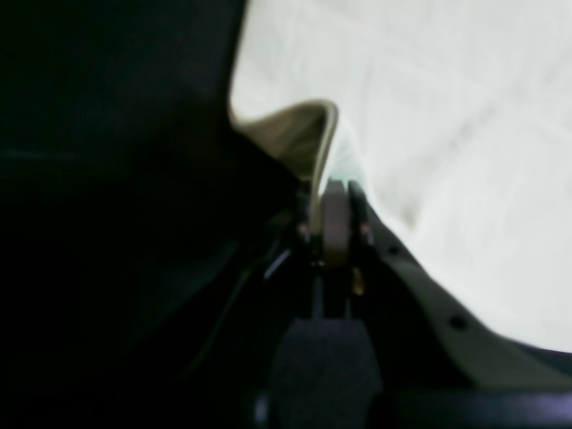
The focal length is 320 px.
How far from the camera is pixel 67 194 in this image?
0.131 m

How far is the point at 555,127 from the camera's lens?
6.88 inches

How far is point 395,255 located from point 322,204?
0.100ft

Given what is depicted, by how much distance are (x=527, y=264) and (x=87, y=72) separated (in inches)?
9.33

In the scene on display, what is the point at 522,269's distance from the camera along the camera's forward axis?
17.6 centimetres

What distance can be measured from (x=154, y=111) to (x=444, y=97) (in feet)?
0.449

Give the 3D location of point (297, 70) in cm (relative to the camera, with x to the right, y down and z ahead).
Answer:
(0.6, -6.5, 14.6)

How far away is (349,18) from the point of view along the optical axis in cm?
14.9

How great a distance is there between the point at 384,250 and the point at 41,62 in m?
0.138

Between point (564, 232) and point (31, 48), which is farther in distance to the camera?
point (564, 232)

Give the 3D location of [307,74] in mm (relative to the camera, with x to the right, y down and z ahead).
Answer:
(10, -64, 147)

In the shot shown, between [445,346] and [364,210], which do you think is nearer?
[445,346]

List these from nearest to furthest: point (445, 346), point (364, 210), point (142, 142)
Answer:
point (445, 346), point (364, 210), point (142, 142)

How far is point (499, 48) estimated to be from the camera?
6.47 inches

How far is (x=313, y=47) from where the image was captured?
5.78 inches

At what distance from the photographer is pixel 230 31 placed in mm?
138

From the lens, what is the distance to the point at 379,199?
0.508 ft

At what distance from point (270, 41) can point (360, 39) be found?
0.043 metres

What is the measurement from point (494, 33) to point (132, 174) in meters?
0.193

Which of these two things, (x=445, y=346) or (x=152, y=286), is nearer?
(x=445, y=346)

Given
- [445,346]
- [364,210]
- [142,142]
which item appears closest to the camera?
[445,346]

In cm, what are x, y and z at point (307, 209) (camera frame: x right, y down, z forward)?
(0.7, -0.2, 10.1)

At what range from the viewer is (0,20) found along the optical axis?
12.6 cm
